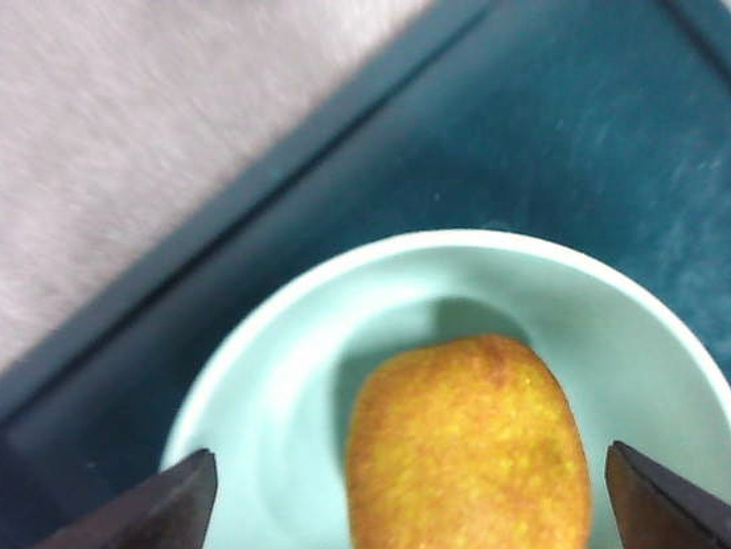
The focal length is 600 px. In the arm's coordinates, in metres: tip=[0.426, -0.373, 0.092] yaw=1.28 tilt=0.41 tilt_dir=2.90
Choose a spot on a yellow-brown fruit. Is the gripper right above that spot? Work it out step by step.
Yellow-brown fruit: at (468, 482)
Spot straight below the gripper: (420, 455)
Offset right in the image ≈ 0.011 m
Offset up in the image ≈ -0.005 m
Image right, in the arm's axes = (cos(yaw), sin(yaw)) = (cos(1.28), sin(1.28)) = (0.287, 0.958)
Image up, in the arm's axes = (-sin(yaw), cos(yaw)) = (-0.958, 0.287)
Move = offset right × image right + offset up × image up = 0.011 × (0.287, 0.958) + (-0.005) × (-0.958, 0.287) = (0.008, 0.009) m
New position = tip + move = (0.426, -0.373) + (0.008, 0.009) = (0.434, -0.364) m
Distance to move = √(0.008² + 0.009²) = 0.012 m
Lined up (within 0.02 m)? 0.012 < 0.02, so yes
